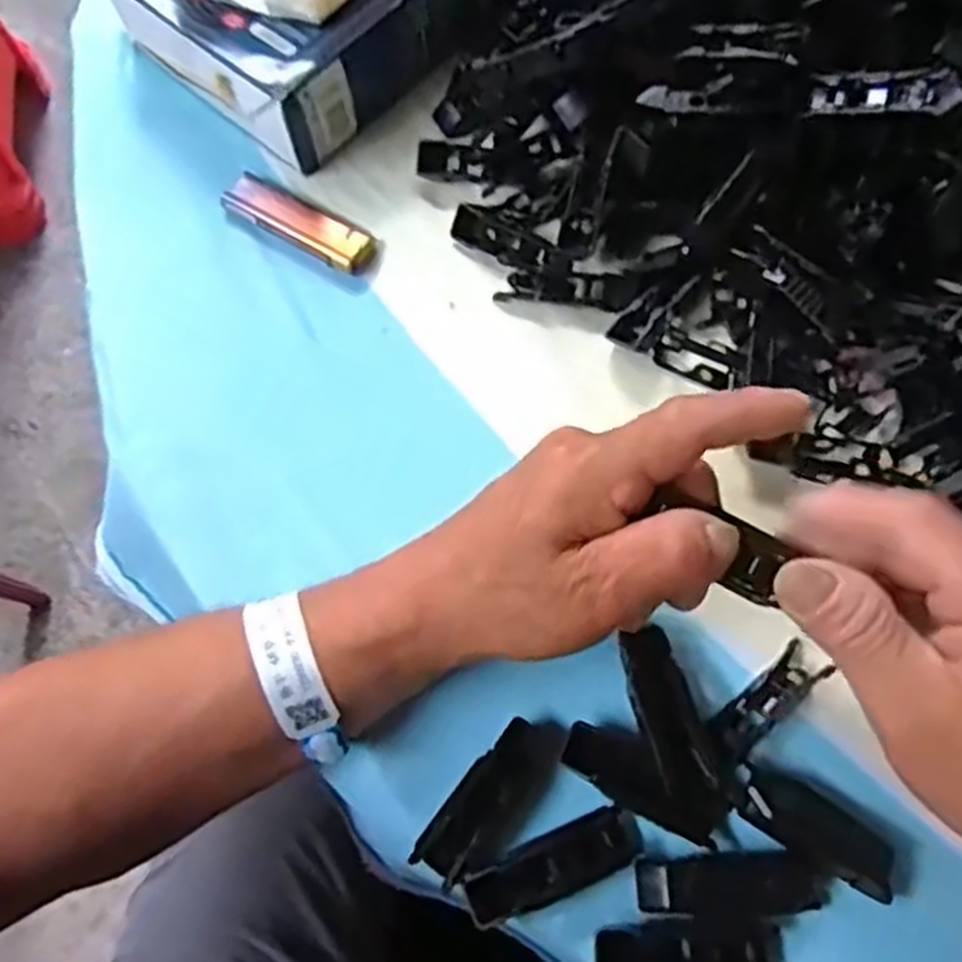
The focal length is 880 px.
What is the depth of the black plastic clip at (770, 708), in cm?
35.6
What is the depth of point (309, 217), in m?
0.43
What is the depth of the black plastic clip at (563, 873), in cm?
33.4
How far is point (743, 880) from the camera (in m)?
0.32
